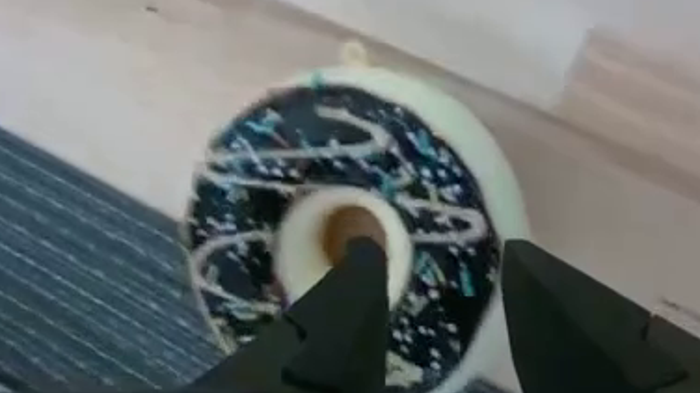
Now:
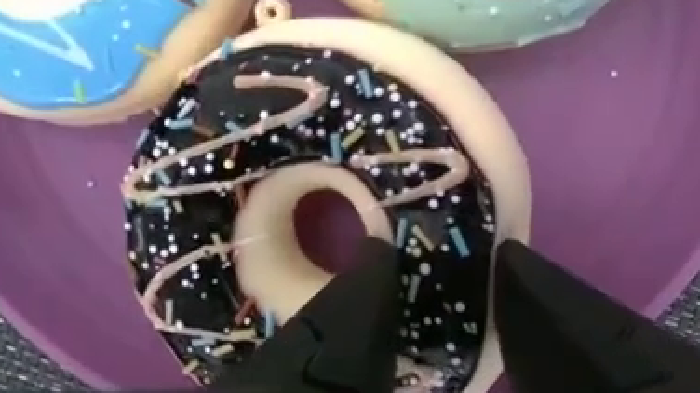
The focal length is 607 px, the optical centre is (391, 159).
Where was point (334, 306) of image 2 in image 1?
on the gripper
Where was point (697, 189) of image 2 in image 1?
out of view
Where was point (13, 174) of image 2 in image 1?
out of view
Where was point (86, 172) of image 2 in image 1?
out of view
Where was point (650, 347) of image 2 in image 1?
on the gripper
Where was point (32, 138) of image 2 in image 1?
out of view
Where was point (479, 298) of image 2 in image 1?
moved
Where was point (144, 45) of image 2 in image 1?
out of view
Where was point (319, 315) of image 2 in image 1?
on the gripper
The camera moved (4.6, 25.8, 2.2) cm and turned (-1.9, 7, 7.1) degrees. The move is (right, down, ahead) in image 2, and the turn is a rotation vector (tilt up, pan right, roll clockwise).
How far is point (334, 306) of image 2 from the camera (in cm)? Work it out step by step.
Same point in image 1: it moves with the camera, so can't triangulate
Depth by eye ≈ 7.8 cm
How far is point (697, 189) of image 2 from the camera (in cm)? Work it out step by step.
Same point in image 1: out of view, so can't triangulate
Depth by eye ≈ 13.1 cm
